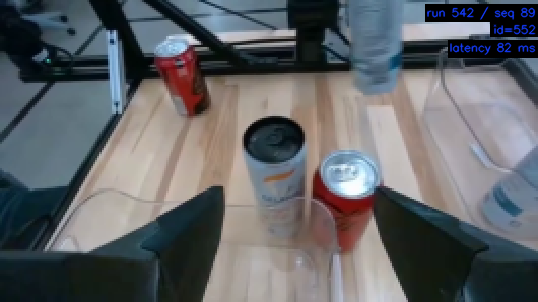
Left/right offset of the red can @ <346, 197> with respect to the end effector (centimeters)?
right: 5.2 centimetres
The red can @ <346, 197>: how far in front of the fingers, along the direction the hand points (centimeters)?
11.0 centimetres
